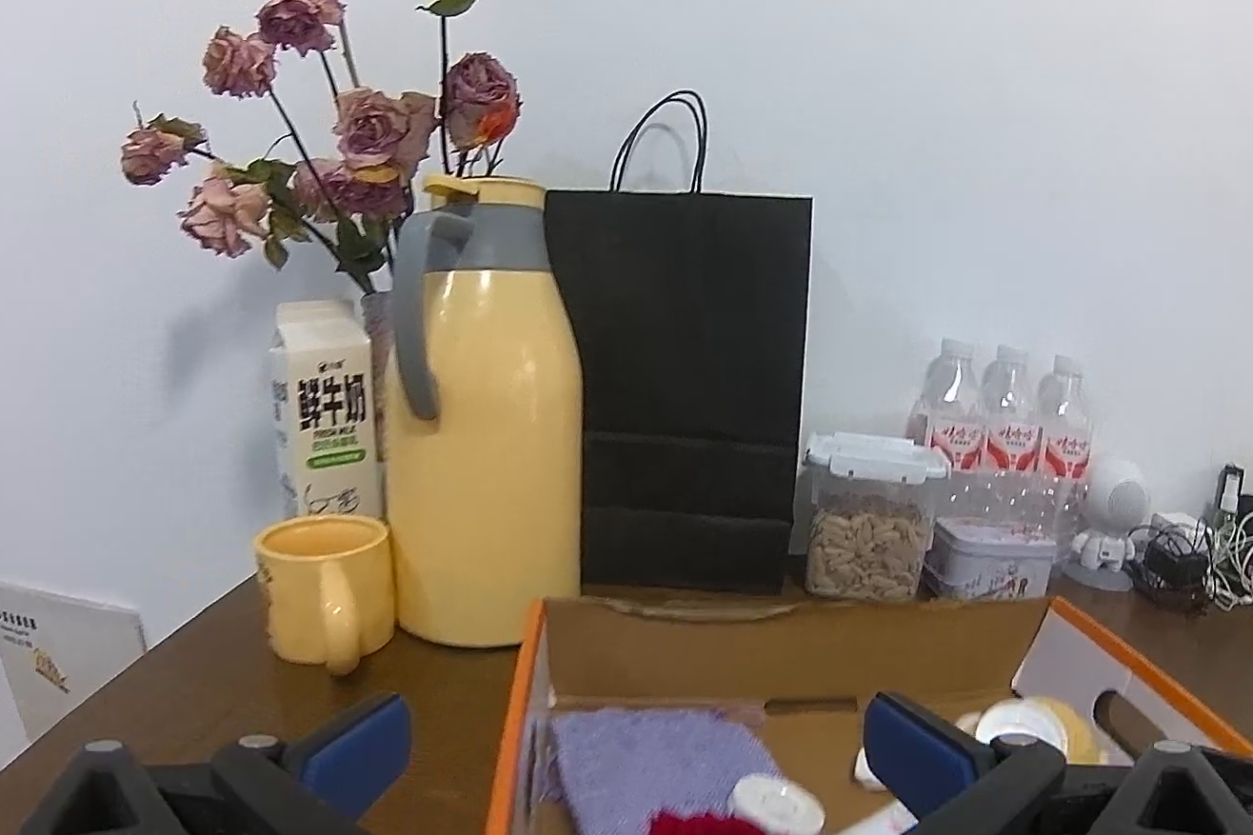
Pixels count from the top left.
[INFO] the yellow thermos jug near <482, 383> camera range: 43 centimetres
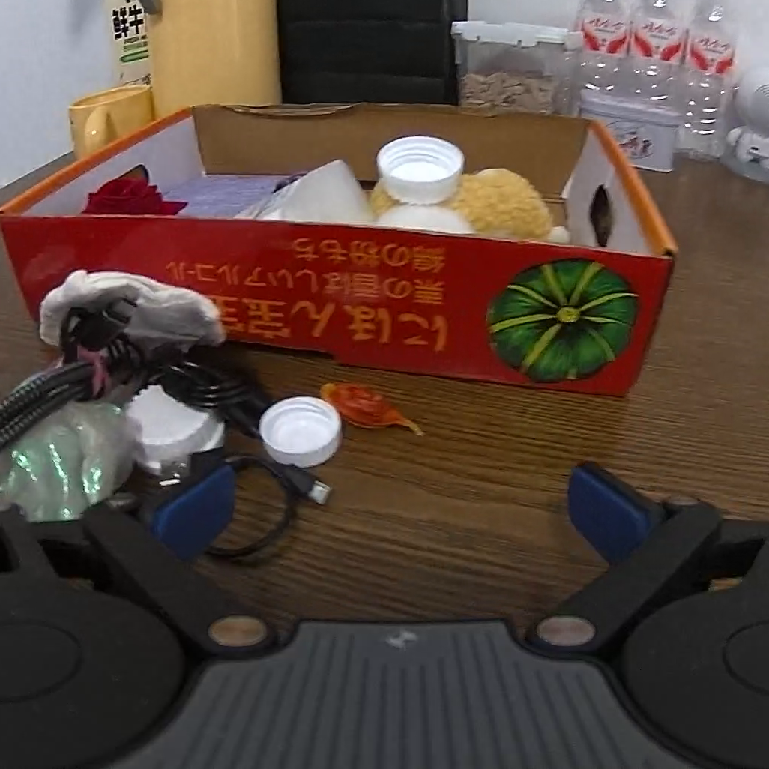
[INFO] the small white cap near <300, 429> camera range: 21 centimetres
